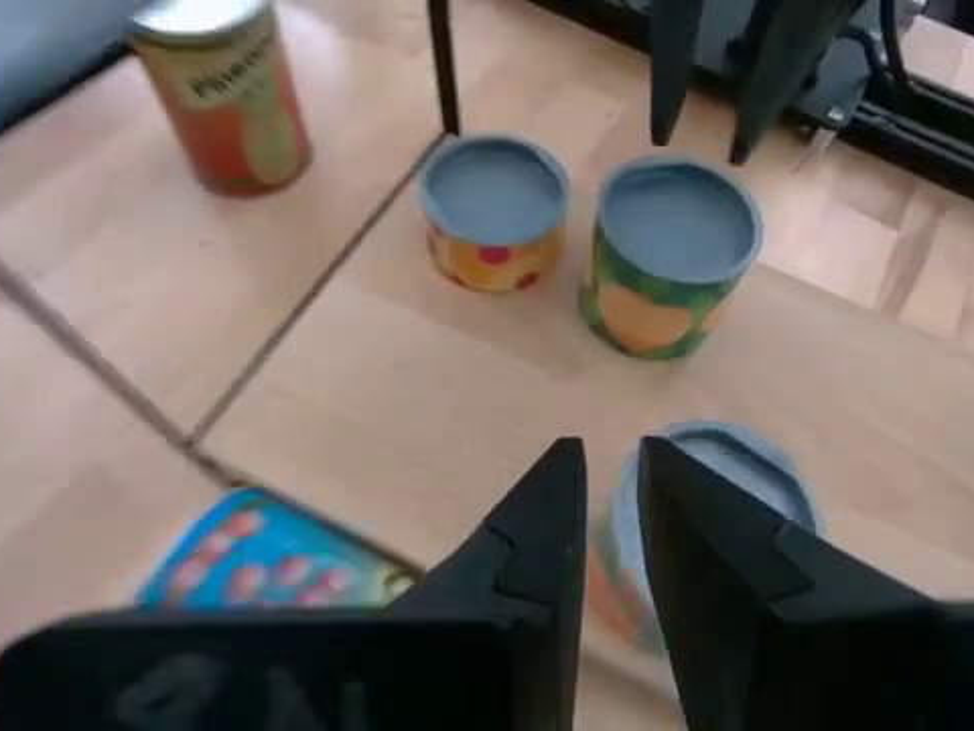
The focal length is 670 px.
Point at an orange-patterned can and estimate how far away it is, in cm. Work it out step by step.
Location: (205, 41)
Endpoints: (166, 110), (289, 74)
Apparent size = sqrt((289 - 166)**2 + (110 - 74)**2) = 128 px
Physical size ~ 5.9 cm
Depth = focal length * physical size / apparent size = 670 * 5.9 / 128 = 30.9 cm
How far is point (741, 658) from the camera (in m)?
0.065
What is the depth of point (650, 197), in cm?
26.4
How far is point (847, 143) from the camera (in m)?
0.440
